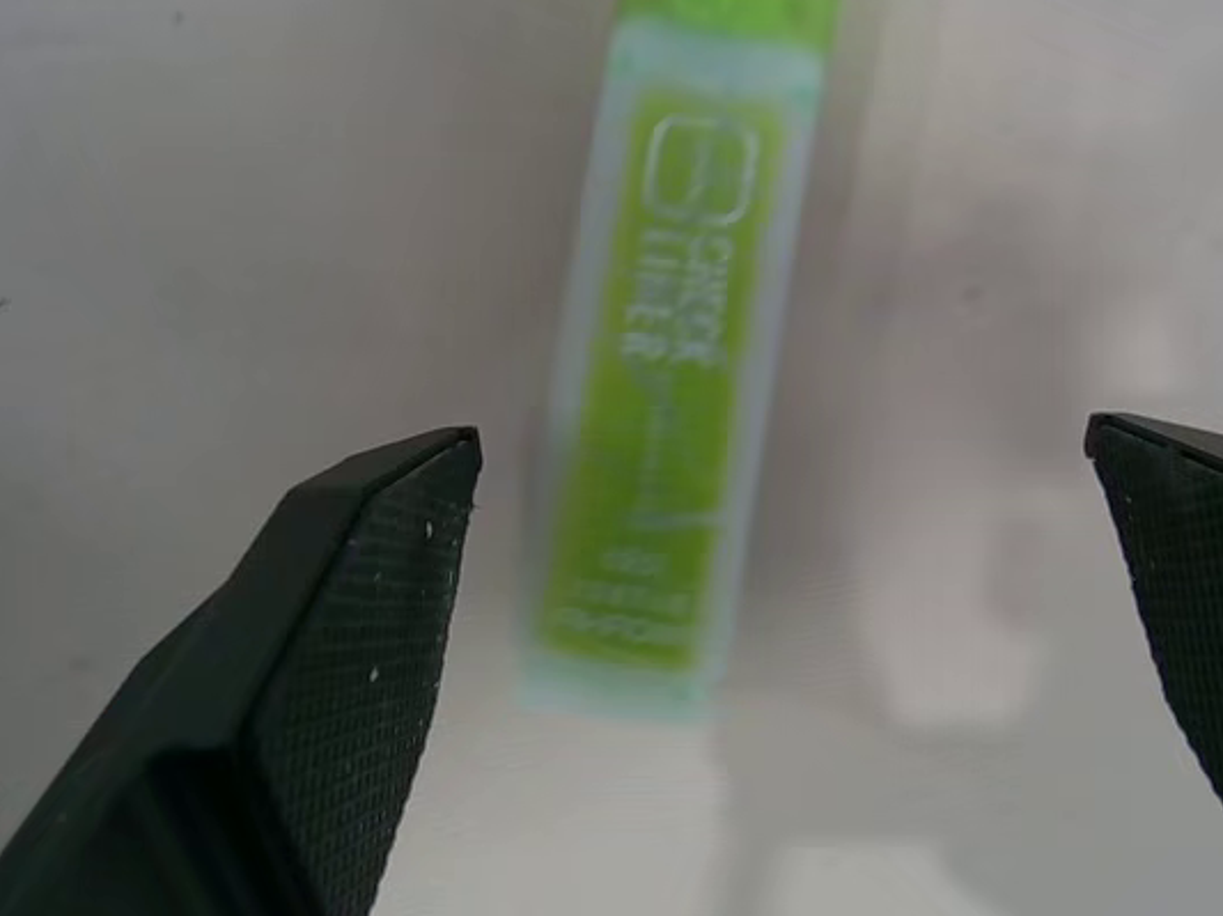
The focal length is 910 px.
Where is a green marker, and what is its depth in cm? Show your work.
Position in the image: (710, 104)
Opposite edges: (579, 240), (787, 275)
Apparent size = √((787 - 579)² + (275 - 240)²) = 211 px
True size ≈ 2.3 cm
Distance = focal length × true size / apparent size = 910 × 2.3 / 211 = 9.9 cm
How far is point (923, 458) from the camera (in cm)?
11.2
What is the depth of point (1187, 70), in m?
0.116
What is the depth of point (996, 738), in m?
0.115
